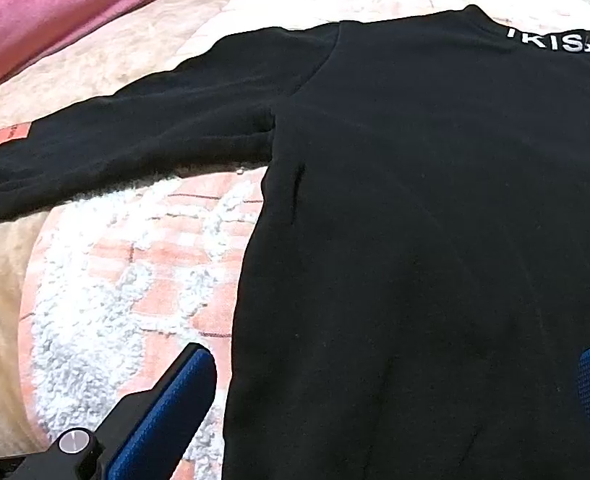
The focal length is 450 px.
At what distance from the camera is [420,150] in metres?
0.234

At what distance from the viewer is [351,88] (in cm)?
27.4

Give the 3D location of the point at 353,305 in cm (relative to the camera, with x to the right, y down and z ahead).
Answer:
(2.4, 2.7, 17.9)

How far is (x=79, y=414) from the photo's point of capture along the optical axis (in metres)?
0.182

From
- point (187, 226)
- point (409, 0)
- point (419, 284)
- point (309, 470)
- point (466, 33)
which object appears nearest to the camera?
point (309, 470)

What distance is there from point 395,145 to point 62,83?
348 mm

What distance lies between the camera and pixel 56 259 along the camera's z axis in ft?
0.729

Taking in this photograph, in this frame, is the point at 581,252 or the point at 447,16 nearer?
the point at 581,252

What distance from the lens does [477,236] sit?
194 millimetres

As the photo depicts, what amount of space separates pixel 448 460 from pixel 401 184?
13.3 cm

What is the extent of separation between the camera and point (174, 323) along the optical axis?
0.200 meters

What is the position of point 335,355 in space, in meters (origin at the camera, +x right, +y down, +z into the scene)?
(0.015, 0.045, 0.170)

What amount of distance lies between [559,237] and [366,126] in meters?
0.123

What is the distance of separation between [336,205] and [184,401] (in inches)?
5.15

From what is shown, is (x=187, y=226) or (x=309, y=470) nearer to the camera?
(x=309, y=470)

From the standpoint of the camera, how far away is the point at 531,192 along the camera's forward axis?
21.0 cm

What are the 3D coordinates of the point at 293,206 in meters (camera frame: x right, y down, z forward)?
(-0.001, -0.015, 0.207)

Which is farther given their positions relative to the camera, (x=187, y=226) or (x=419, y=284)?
(x=187, y=226)

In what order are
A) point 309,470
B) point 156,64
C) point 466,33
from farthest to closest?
point 156,64
point 466,33
point 309,470

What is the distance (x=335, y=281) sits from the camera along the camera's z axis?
0.612 ft

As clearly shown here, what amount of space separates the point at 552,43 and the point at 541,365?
1.021 ft

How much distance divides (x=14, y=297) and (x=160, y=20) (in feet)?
1.224

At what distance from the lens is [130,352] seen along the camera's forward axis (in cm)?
19.3
